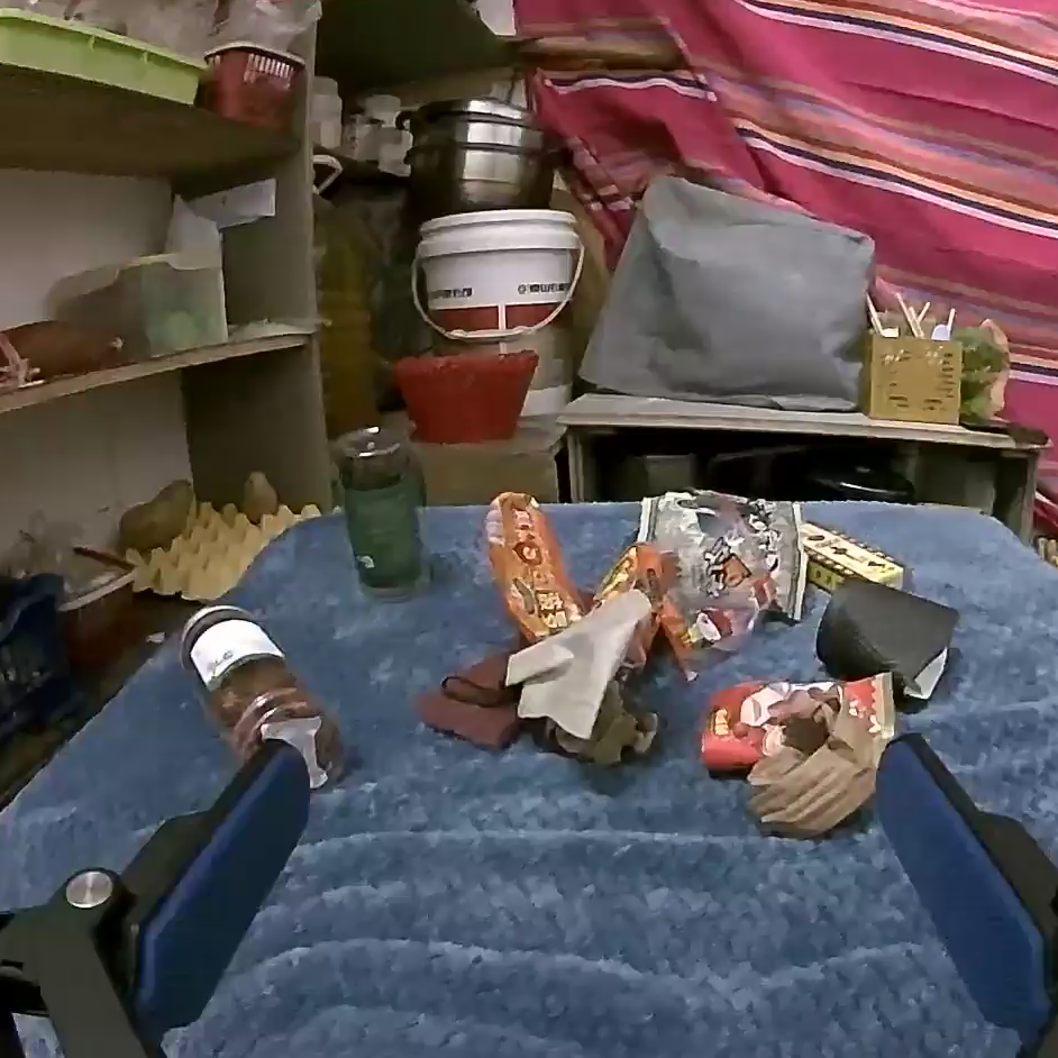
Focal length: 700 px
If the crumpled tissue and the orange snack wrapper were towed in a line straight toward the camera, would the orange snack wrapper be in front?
no
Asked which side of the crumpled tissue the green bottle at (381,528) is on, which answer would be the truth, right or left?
left
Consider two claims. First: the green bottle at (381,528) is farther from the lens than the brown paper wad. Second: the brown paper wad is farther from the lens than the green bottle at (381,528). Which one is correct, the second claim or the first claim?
the first claim
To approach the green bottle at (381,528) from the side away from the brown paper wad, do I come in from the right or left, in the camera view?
left
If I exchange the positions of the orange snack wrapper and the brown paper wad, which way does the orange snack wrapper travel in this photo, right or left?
right
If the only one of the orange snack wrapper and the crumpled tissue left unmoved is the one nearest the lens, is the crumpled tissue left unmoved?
yes
